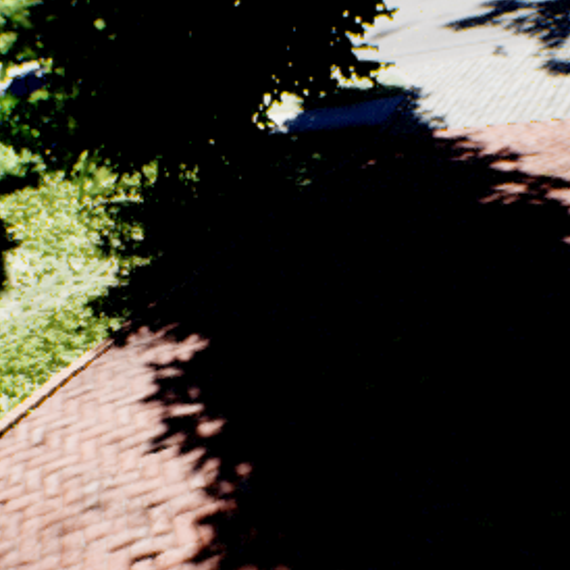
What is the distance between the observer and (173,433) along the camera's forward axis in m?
5.57

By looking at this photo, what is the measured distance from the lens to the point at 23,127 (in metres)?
17.4

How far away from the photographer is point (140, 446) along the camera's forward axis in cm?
554

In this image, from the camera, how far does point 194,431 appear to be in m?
5.51

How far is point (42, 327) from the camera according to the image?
857 centimetres

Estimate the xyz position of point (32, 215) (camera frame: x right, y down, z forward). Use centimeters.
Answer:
(-410, -105, 1097)

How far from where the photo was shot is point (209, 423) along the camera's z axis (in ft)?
18.3

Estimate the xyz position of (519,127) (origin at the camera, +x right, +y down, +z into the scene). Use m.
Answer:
(3.60, -2.34, 10.67)

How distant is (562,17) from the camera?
1458cm

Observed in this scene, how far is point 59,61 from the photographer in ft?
32.7

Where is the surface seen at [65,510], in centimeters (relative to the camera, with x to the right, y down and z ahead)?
(-173, 179, 503)

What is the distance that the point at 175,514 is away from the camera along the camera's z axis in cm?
465

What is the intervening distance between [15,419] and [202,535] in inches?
116
